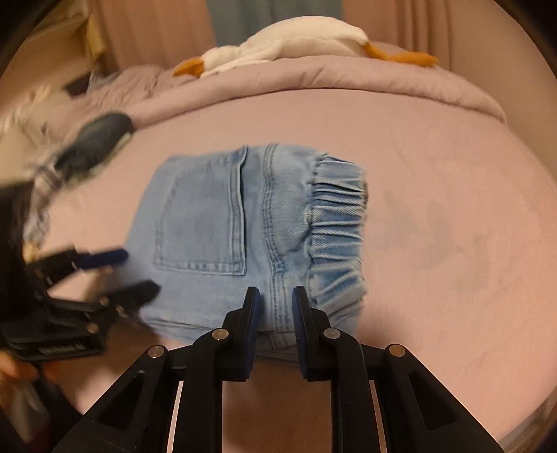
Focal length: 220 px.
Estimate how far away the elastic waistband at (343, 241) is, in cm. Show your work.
Real span ≈ 3.3 cm
Endpoints: (309, 240), (362, 242)
Span in the image = sqrt((362 - 309)^2 + (242 - 240)^2) = 53 px
Distance = focal length * real span / span in the image = 220 * 3.3 / 53 = 13.7 cm
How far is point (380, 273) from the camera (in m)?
0.15
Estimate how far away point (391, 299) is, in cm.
13.4
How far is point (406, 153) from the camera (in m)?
0.23
